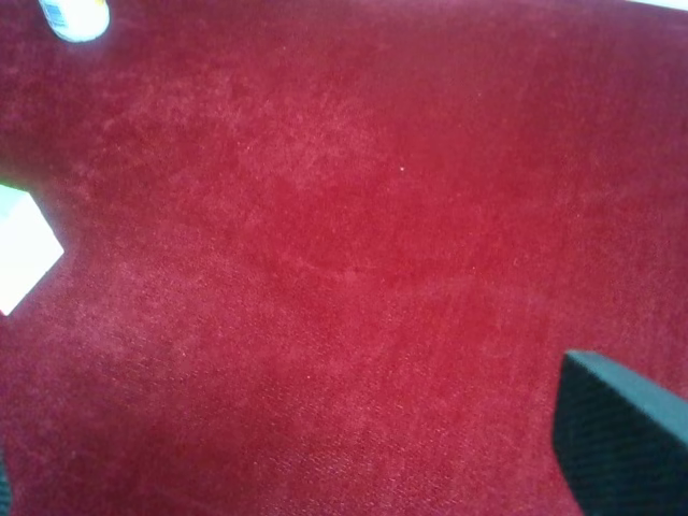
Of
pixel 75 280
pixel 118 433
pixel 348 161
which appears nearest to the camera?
pixel 118 433

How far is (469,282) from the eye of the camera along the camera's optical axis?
42.9cm

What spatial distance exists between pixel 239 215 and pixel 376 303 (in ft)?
0.390

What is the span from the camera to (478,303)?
1.380ft

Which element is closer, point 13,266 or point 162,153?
point 13,266

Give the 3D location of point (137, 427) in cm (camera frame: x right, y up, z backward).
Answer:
(-12.1, -8.8, -37.6)

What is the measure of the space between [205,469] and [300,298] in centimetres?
11.9

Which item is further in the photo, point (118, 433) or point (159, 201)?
point (159, 201)

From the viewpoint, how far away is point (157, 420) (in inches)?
14.88

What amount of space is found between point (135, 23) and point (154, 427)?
0.373m

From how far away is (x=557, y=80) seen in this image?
53.8 centimetres

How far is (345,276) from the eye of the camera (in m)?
0.432

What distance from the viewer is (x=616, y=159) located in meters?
0.488

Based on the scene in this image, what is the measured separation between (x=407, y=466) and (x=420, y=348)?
72mm

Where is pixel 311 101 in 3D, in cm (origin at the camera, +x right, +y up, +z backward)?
(-3.1, 13.5, -52.5)

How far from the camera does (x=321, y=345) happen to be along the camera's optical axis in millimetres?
404

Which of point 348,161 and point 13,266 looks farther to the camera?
point 348,161

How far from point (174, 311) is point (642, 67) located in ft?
1.379

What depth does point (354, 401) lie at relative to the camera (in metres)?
0.384

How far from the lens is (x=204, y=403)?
384mm

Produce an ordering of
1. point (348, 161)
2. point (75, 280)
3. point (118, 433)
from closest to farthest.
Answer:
point (118, 433)
point (75, 280)
point (348, 161)

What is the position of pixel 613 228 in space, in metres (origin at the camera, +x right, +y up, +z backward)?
(0.179, 0.029, -0.453)

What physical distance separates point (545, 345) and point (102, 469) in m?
0.265
